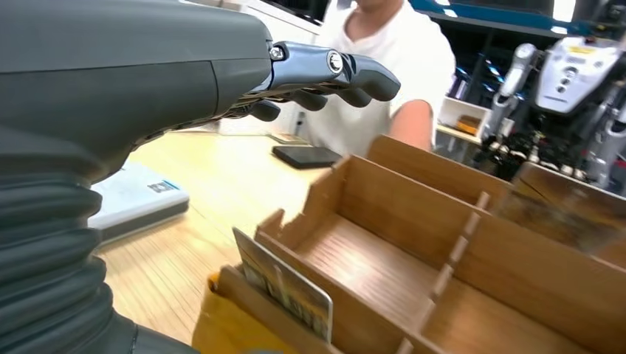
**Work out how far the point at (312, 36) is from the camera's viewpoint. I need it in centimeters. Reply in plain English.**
In this image, the depth of the point at (312, 36) is roughly 66.7 centimeters.

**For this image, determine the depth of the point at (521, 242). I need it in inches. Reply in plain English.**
The camera sees the point at (521, 242) at a depth of 7.6 inches.

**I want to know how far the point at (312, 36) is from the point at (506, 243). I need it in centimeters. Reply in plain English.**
A straight line from the point at (312, 36) to the point at (506, 243) would be 59.1 centimeters long.

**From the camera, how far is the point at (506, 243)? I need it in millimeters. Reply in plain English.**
The z-distance from the camera to the point at (506, 243) is 198 millimeters.

